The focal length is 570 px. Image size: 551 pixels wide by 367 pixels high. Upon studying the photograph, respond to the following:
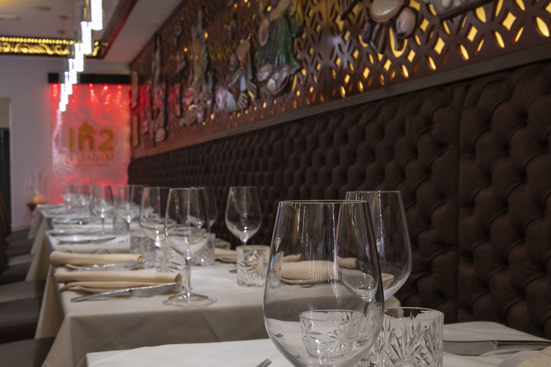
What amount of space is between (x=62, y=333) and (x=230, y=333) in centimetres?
35

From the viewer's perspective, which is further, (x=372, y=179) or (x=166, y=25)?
(x=166, y=25)

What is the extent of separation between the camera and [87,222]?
3532 mm

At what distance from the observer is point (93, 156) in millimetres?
10090

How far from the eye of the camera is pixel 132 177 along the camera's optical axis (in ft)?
31.0

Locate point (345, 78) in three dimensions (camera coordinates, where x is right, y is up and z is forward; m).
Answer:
(0.33, 0.49, 2.69)

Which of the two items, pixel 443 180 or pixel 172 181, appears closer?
pixel 443 180

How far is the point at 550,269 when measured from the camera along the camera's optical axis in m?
1.44

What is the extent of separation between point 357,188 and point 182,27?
447 centimetres

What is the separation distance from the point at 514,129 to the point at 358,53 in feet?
3.74

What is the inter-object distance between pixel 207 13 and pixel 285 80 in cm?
219

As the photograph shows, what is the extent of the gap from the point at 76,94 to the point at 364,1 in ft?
27.8

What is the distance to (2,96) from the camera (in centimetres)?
953

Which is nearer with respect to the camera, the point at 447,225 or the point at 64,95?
the point at 447,225

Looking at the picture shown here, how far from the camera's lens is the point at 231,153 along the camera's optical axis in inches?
159

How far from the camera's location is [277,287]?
502mm

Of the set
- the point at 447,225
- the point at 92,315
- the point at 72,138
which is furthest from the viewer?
the point at 72,138

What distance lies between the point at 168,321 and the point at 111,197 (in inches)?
80.1

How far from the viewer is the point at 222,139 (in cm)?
451

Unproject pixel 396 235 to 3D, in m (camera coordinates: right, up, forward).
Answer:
(0.17, -0.07, 0.80)

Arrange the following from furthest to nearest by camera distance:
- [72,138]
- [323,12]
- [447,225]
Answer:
1. [72,138]
2. [323,12]
3. [447,225]

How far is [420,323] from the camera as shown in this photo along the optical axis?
0.71 meters

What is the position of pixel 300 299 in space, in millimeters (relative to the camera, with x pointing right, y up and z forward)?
(22, -102, 497)
